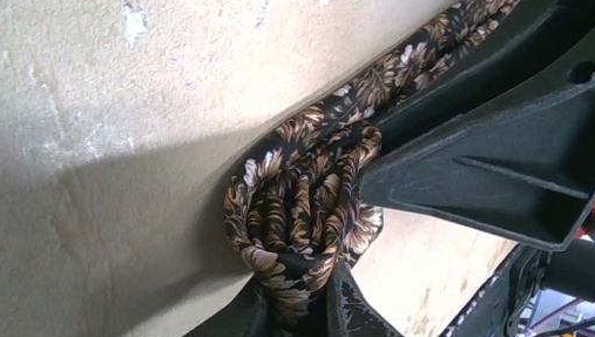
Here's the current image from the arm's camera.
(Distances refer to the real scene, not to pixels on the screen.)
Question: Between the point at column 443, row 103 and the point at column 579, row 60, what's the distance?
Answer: roughly 44 mm

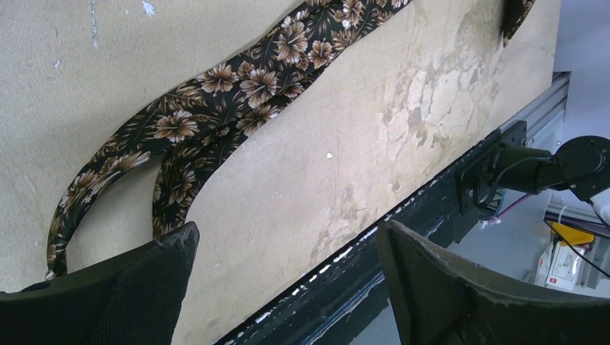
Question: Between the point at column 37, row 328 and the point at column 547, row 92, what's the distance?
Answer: roughly 712 mm

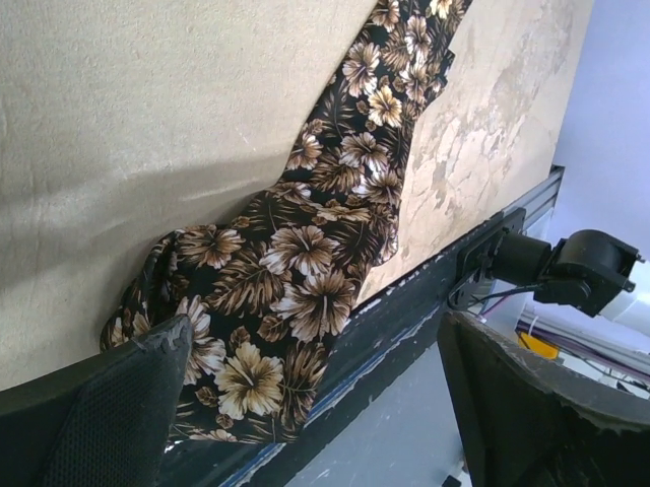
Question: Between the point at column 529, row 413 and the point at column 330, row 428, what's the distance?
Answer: roughly 295 mm

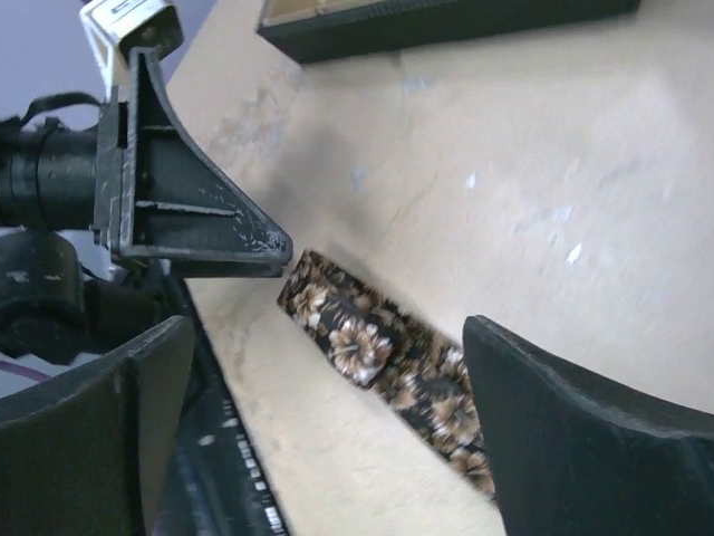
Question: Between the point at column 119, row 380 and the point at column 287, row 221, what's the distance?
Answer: roughly 275 mm

